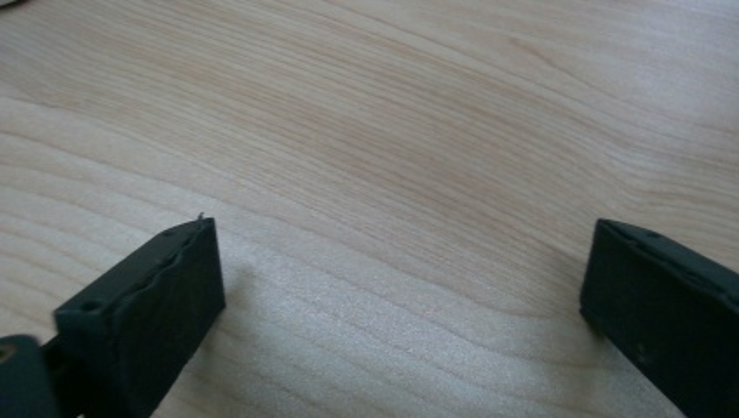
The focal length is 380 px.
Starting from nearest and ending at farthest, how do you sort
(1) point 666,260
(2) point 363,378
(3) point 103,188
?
(1) point 666,260, (2) point 363,378, (3) point 103,188

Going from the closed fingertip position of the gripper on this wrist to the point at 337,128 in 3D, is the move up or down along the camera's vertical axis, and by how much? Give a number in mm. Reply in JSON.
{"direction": "up", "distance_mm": 32}

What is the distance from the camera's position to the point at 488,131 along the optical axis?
4.75 inches

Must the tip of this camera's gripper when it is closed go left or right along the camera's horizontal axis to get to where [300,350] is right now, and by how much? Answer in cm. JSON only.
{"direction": "left", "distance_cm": 2.5}

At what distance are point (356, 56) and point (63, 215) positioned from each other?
10.4 centimetres

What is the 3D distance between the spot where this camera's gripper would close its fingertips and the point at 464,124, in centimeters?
4.1

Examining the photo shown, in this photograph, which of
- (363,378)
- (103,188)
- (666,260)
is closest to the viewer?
(666,260)

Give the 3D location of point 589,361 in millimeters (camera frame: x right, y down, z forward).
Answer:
(53, 36, 90)

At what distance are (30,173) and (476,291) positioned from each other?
5.30 inches

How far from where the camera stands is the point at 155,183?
112mm

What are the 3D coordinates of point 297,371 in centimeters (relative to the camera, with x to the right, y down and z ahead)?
(-1.7, 3.8, 8.8)

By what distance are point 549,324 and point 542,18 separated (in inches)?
4.63

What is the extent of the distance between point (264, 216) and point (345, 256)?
0.026 m

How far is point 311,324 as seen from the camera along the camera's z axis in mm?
93

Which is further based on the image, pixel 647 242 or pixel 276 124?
pixel 276 124

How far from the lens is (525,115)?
0.124 metres

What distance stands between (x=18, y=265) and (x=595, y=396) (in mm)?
149

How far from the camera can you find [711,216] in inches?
4.22

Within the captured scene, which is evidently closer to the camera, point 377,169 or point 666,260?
point 666,260

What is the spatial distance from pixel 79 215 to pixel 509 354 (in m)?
0.122

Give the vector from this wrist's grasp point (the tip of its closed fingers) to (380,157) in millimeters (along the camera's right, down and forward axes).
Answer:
(-5, -22, 4)

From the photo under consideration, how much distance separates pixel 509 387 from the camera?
0.087 metres

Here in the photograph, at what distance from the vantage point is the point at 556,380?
0.088 m

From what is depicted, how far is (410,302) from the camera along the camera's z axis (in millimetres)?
96

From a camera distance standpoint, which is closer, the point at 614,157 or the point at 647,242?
the point at 647,242

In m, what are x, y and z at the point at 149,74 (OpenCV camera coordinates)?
(-0.077, -0.047, 0.132)

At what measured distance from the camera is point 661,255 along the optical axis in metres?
0.066
